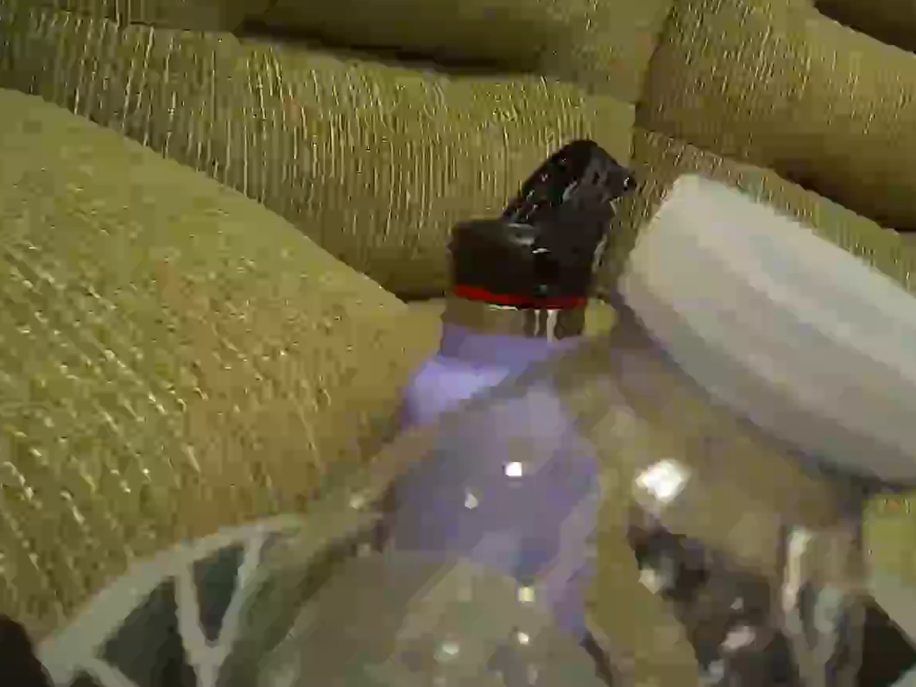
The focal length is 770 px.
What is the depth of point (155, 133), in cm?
49.8
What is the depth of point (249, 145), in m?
0.548
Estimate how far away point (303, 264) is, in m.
0.325
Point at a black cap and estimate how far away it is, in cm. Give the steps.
Position in the image: (532, 258)
Endpoints: (474, 298), (631, 178)
Size in pixels = √((631 − 474)² + (298 − 178)²) = 198 px
Actual size ≈ 6.1 cm
Distance from the camera = focal length × actual size ÷ size in pixels = 770 × 6.1 ÷ 198 = 23.7 cm
